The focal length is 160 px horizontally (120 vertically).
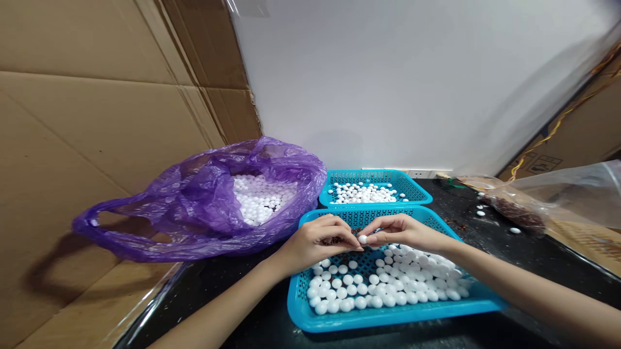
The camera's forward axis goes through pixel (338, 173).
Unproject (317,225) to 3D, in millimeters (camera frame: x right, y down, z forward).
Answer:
(-30, 98, 219)

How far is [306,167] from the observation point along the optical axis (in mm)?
378

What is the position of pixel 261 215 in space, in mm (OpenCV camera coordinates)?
(-170, 123, 340)

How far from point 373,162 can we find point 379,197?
0.669 feet

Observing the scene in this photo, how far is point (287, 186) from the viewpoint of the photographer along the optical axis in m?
0.46

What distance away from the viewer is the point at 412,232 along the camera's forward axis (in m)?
0.23

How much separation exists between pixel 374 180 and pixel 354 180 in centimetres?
7.1

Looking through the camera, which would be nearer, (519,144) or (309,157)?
(309,157)

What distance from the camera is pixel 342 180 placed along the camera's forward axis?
524 millimetres

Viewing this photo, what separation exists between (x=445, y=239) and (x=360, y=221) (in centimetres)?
16.1

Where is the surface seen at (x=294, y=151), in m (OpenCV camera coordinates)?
(-0.136, -0.087, 0.468)

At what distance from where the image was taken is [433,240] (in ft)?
0.71

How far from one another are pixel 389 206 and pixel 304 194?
197 mm

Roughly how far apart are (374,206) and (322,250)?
190mm

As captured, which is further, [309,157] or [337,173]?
[337,173]

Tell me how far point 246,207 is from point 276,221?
5.75 inches

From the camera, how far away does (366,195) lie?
438mm

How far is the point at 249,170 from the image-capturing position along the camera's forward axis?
17.93 inches

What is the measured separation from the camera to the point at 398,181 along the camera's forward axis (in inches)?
20.34

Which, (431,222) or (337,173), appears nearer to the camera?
(431,222)

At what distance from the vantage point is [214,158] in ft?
1.19
